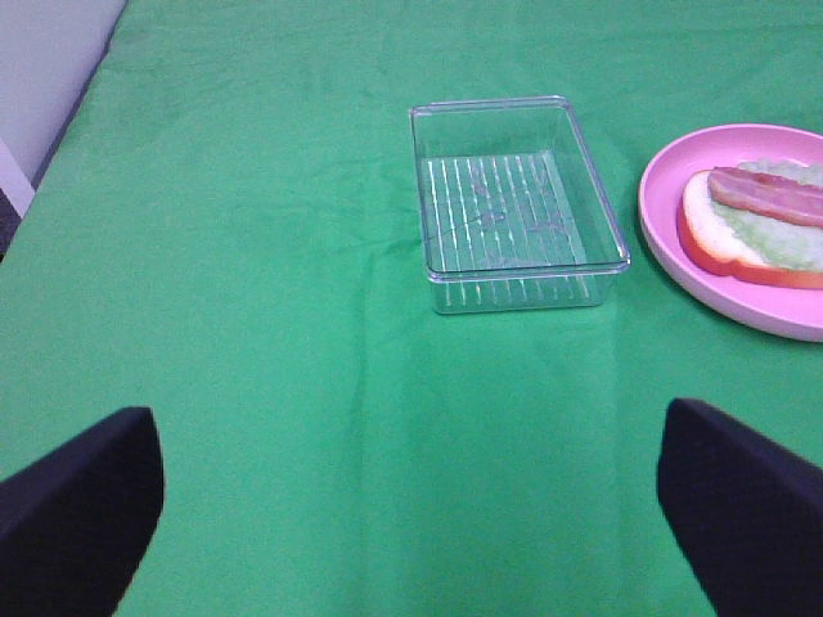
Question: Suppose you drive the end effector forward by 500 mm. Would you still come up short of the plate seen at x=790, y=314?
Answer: no

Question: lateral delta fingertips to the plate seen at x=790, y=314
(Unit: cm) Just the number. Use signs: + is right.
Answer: +26.4

